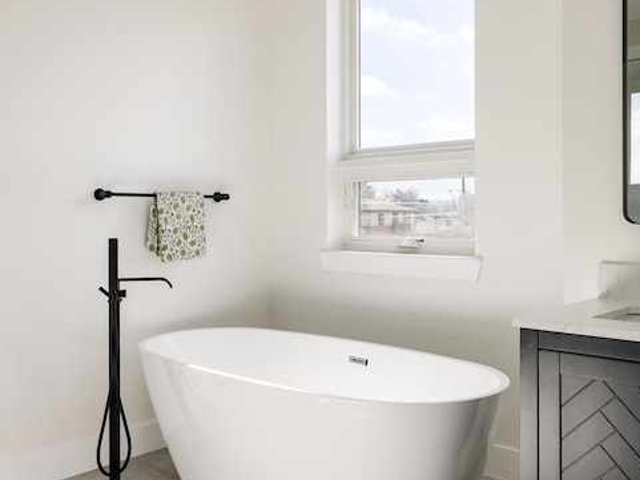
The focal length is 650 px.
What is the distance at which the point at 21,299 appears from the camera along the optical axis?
9.11 ft

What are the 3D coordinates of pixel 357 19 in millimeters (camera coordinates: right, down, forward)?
(203, -1199, 3535)

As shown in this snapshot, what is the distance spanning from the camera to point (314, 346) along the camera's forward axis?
3.05 meters

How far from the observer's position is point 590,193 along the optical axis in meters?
2.26

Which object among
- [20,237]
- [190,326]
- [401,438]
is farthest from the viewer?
[190,326]

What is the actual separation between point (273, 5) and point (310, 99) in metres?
0.65

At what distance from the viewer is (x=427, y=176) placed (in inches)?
125

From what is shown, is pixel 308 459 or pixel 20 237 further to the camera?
pixel 20 237

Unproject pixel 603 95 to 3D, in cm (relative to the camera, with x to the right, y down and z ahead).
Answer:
(97, -50, 222)

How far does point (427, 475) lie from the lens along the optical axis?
208cm

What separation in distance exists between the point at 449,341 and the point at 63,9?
88.9 inches

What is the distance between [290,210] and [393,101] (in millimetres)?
820

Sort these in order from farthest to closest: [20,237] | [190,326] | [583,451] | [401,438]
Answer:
[190,326] > [20,237] > [401,438] > [583,451]

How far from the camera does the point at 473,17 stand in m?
3.02

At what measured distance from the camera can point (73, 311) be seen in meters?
2.94

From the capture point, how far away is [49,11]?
2830 mm

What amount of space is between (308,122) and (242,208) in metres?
0.59

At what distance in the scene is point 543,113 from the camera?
2596 millimetres

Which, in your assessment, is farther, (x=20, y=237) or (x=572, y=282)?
(x=20, y=237)

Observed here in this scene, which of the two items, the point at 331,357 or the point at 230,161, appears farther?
the point at 230,161

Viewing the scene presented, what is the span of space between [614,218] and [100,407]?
2.35 m

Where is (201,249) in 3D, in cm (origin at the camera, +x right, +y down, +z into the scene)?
(-59, 5, 326)

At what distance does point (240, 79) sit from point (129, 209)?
985mm
